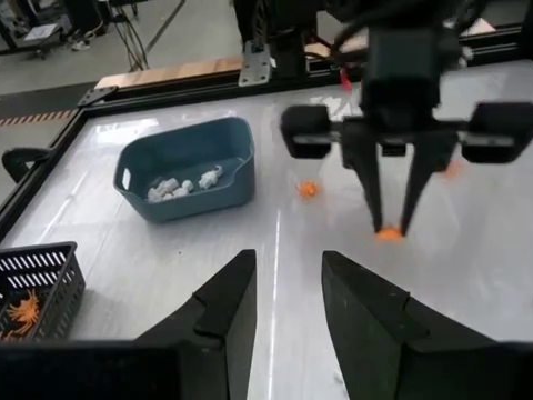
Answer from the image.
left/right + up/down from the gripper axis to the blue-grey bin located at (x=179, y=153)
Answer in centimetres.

11.1 cm left, 4.2 cm down

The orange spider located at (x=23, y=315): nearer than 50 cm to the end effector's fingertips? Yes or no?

yes

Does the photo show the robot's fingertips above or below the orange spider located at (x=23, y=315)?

above

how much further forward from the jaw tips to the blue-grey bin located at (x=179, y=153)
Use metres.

approximately 0.356 m

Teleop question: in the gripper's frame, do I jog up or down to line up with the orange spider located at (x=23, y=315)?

down

